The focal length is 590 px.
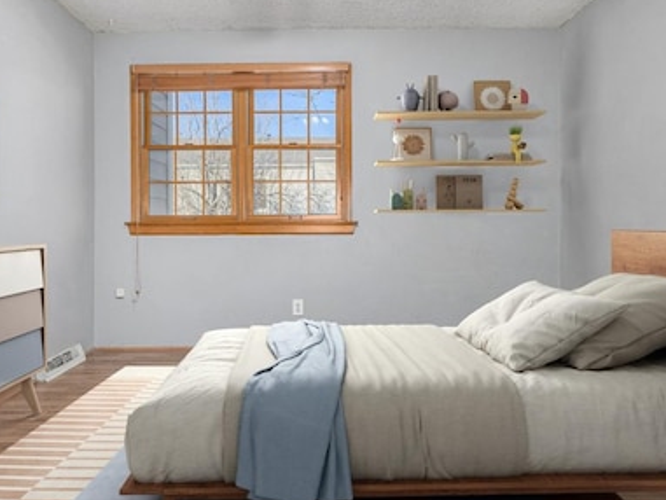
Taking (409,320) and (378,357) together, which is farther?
(409,320)

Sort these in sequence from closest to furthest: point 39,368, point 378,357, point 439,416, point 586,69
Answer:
point 439,416
point 378,357
point 39,368
point 586,69

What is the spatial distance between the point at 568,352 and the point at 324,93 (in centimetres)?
315

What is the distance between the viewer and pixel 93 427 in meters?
2.98

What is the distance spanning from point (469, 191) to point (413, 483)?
121 inches

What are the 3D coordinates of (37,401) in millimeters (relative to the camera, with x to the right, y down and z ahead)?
(-1582, 805, 3133)

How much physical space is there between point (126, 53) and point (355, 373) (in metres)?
3.75

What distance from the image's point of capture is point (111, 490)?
2.25m

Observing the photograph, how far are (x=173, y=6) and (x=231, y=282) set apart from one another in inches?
83.6

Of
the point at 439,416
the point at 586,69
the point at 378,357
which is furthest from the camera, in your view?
the point at 586,69

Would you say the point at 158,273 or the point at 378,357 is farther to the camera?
the point at 158,273

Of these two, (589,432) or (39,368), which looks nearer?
(589,432)

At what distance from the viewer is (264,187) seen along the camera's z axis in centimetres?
476

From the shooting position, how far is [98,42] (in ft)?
15.3

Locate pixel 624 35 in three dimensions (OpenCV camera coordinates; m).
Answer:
(1.84, -1.35, 3.68)

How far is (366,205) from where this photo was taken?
15.4 ft

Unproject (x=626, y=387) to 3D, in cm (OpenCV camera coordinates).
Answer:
(97, 45, 199)

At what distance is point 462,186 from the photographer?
15.1ft

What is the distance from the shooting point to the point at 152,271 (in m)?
4.72

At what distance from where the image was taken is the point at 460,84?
15.2 feet

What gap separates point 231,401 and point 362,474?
47 cm

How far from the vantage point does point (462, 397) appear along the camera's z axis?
6.27 feet

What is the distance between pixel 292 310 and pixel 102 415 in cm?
186
